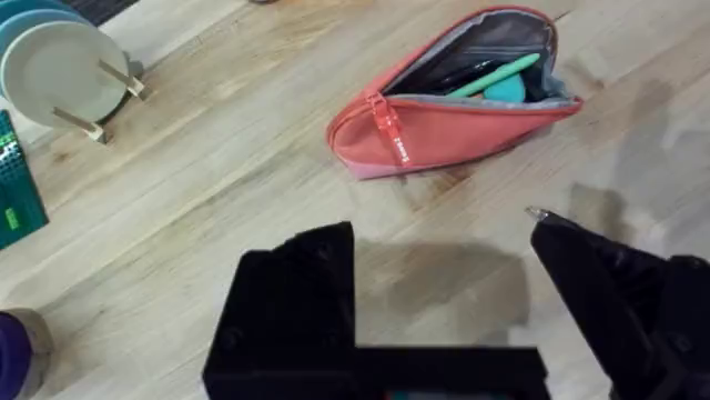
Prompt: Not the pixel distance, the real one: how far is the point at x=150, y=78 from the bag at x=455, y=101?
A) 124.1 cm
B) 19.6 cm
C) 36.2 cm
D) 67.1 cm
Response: C) 36.2 cm

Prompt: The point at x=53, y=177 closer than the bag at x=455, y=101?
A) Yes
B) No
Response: B) No

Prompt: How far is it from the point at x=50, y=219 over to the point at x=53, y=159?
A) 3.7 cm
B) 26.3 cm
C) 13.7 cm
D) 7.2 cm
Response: D) 7.2 cm

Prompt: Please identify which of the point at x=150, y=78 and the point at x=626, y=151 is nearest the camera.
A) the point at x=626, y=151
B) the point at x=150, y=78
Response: A) the point at x=626, y=151

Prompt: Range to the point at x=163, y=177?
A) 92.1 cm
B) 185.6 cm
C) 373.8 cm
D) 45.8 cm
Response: D) 45.8 cm

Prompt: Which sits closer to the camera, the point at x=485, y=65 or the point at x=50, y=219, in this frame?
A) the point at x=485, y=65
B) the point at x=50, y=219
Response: A) the point at x=485, y=65

